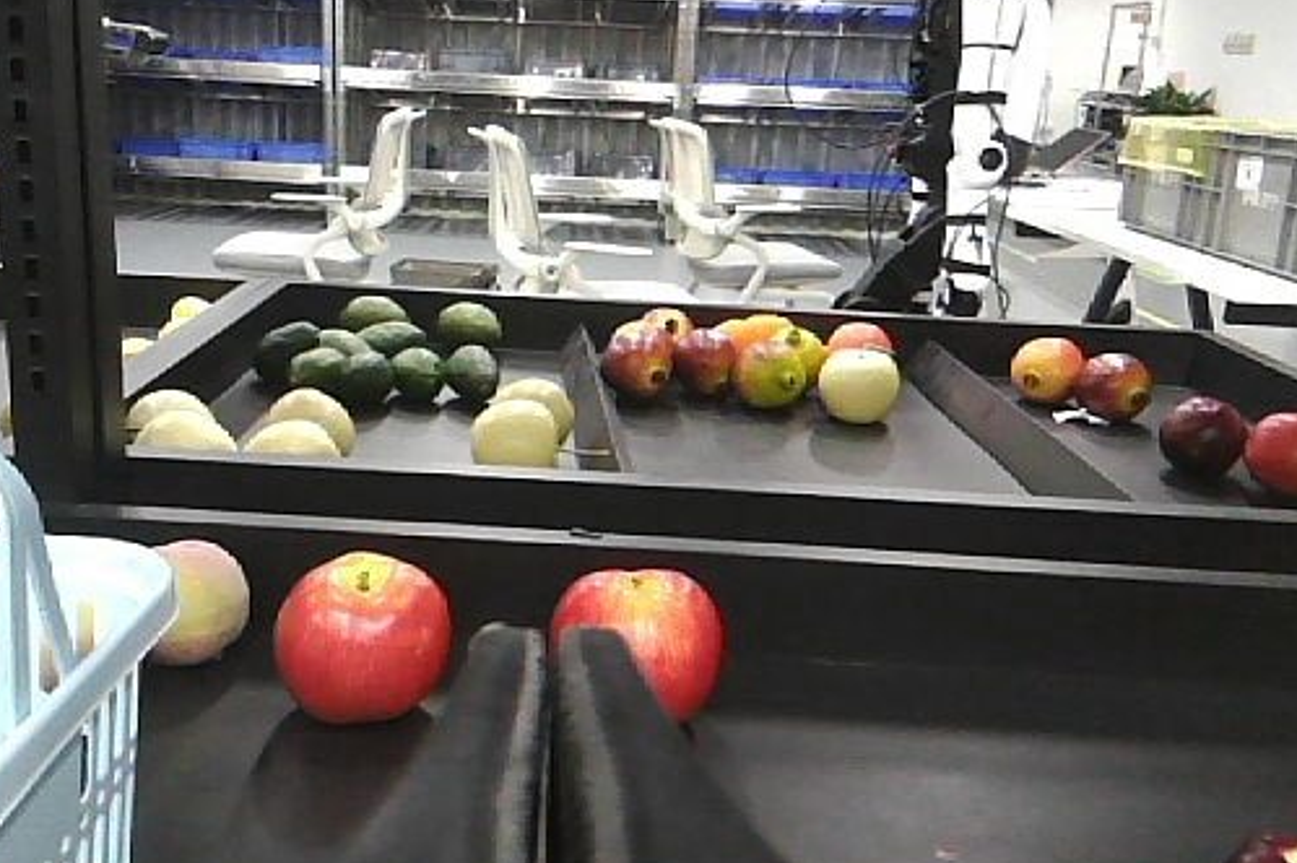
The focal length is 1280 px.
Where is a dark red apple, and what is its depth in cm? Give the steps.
Location: (1204, 435)
Edge pixels: (1184, 472), (1219, 402)
Size in pixels = sqrt((1219 - 1184)^2 + (472 - 402)^2) = 78 px
Physical size ≈ 7.2 cm
Distance from the camera = focal length * physical size / size in pixels = 1280 * 7.2 / 78 = 118.2 cm
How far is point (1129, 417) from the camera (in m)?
1.388
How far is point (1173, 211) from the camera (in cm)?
239.6
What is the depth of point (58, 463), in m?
0.861
